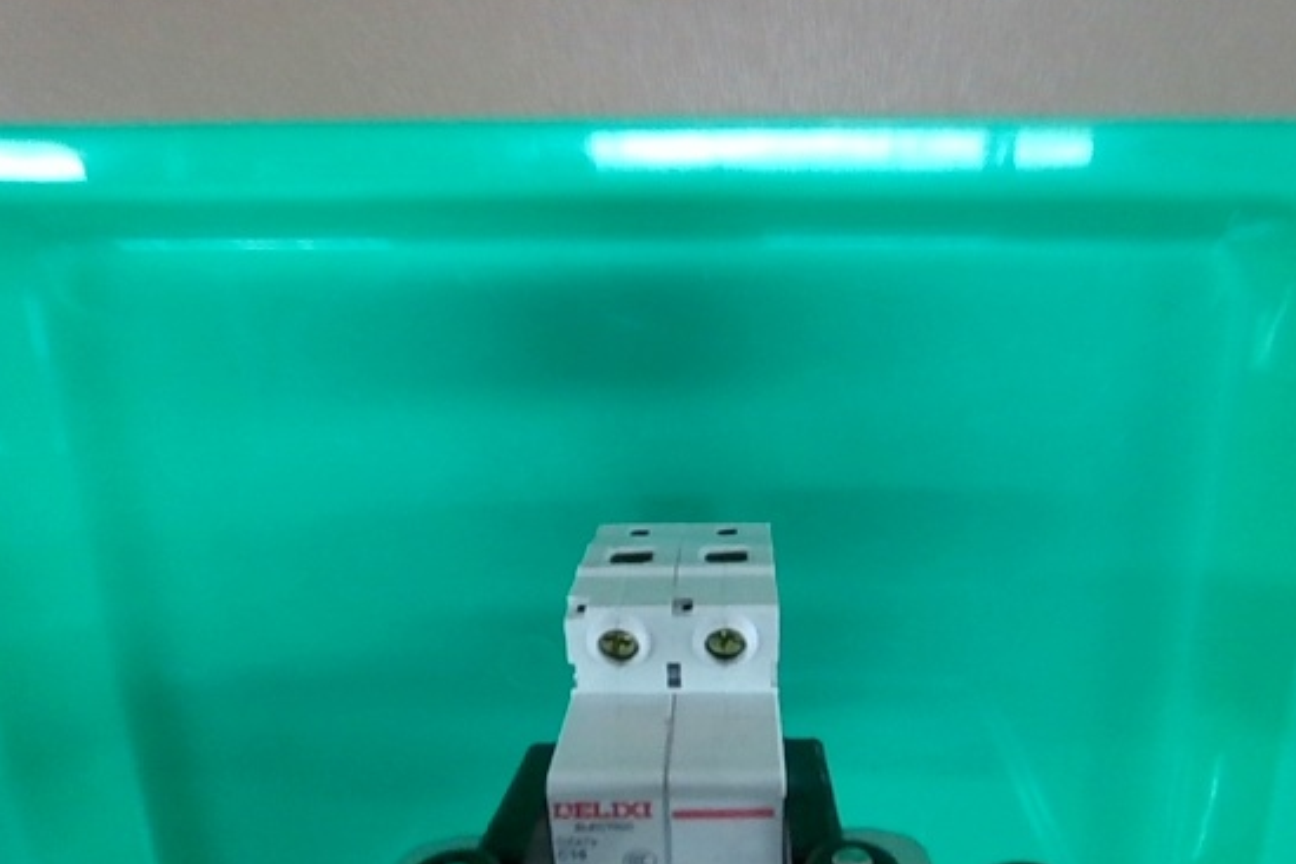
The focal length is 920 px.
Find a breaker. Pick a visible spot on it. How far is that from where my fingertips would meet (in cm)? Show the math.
Where the fingertips would meet: at (673, 789), depth ≈ 16.4 cm
Breaker: at (668, 771), depth ≈ 13.7 cm
Ahead = object depth − fingertip depth = 13.7 − 16.4 = -2.7 cm
Right of the fingertips ≈ 0.1 cm
Down from the fingertips ≈ -1.3 cm
Straight-line distance = √(ahead² + right² + down²) = √((-2.7)² + 0.1² + (-1.3)²) = 3.0 cm
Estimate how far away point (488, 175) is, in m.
0.181
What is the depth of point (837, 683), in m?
0.237
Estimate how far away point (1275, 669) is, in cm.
20.9
